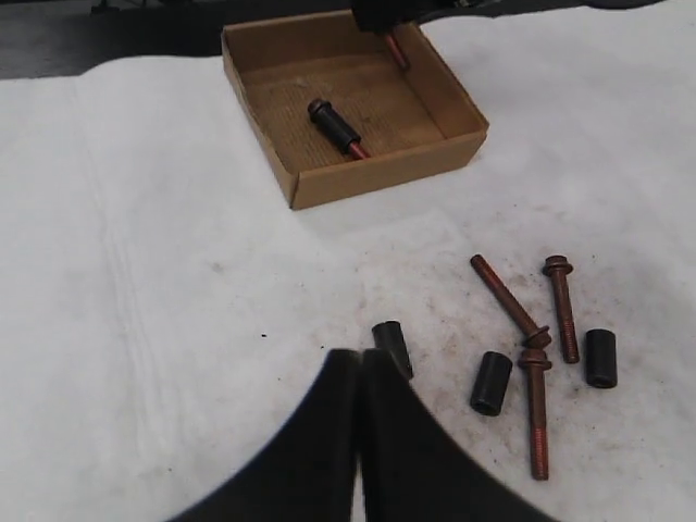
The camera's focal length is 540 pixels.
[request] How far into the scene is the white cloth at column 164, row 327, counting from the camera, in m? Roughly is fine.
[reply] about 0.31 m
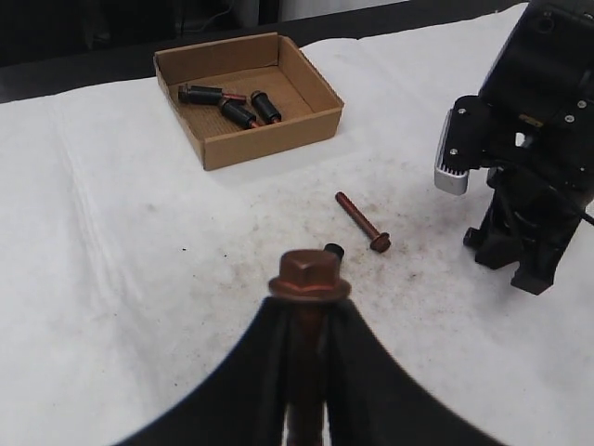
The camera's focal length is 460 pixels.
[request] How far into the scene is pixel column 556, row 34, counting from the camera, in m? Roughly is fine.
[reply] about 0.26 m
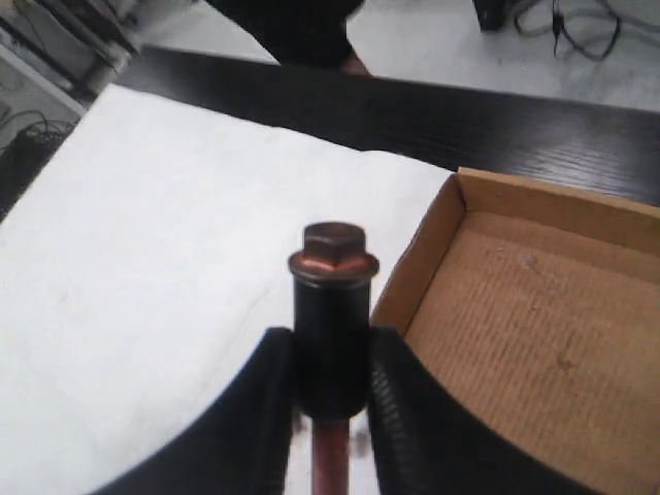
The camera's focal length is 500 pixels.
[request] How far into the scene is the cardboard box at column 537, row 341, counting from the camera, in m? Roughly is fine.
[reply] about 0.30 m
